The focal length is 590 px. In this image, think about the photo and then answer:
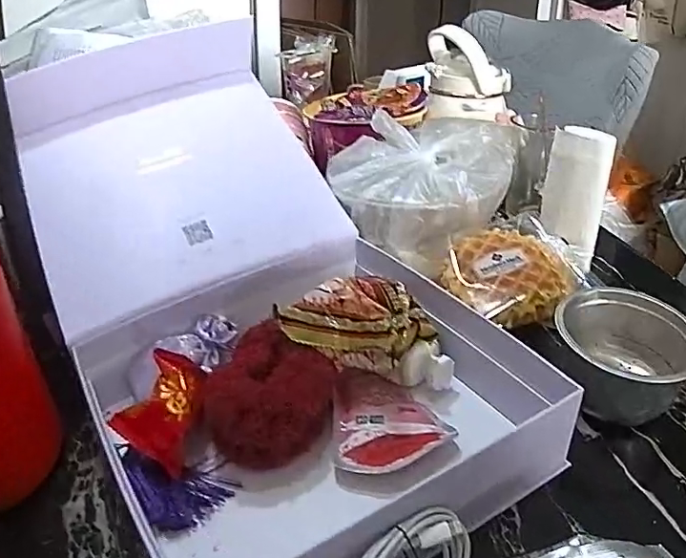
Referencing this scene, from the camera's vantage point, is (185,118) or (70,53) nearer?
(185,118)

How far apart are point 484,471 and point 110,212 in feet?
1.055

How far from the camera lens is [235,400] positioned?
301 mm

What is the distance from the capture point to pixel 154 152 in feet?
1.495

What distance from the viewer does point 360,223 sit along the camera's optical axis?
44.8cm

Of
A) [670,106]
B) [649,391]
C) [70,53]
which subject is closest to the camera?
[649,391]

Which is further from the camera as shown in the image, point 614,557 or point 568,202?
point 568,202

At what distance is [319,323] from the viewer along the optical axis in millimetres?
340

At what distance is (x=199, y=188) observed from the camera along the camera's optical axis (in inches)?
17.34

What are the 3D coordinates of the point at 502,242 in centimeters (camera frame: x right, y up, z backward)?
(11.8, 3.0, -43.1)

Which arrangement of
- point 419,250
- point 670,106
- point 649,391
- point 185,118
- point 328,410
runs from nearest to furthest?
1. point 649,391
2. point 328,410
3. point 419,250
4. point 185,118
5. point 670,106

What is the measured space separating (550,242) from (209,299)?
0.258 m

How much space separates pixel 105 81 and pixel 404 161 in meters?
0.271

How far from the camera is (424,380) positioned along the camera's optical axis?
366 mm

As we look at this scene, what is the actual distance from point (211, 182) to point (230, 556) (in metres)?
0.278

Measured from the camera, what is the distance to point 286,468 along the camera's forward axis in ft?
1.042

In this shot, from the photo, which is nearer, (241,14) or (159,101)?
(159,101)

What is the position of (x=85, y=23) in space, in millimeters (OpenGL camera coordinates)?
(-296, 300, -572)

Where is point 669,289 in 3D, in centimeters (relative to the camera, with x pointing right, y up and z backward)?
(29.6, 0.3, -48.2)

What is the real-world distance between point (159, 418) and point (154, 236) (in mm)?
148

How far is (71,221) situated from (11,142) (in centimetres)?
8.1

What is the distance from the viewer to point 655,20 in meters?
1.898

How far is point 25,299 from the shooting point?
0.411 meters
